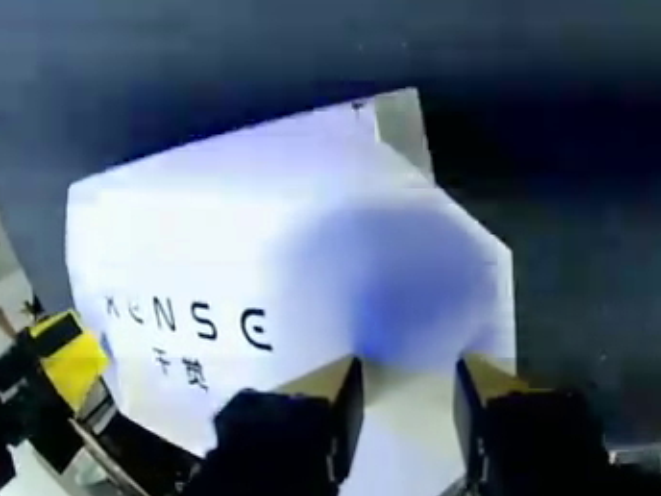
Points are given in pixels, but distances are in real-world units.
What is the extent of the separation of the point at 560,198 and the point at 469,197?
0.105 feet

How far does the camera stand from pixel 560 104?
10.4 cm

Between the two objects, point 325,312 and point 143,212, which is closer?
point 325,312

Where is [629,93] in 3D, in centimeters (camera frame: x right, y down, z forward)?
(9.0, -4.6, 9.1)

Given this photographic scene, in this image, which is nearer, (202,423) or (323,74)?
(323,74)

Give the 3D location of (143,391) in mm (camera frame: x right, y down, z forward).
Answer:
(-105, 80, 196)

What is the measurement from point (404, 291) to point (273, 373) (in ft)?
0.191

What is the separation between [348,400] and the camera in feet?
0.326

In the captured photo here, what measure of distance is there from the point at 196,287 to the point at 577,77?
15.6 centimetres

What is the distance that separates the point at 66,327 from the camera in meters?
0.192

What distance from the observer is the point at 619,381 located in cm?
13.6

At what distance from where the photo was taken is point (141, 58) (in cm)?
18.6

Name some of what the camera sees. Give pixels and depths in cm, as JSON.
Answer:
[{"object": "white box", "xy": [281, 252], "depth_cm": 12.8}]

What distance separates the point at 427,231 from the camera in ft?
0.351

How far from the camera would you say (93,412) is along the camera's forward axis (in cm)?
189.0

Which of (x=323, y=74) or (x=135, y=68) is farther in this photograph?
(x=135, y=68)

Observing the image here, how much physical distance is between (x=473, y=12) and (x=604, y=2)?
43 mm

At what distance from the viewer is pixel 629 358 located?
129mm
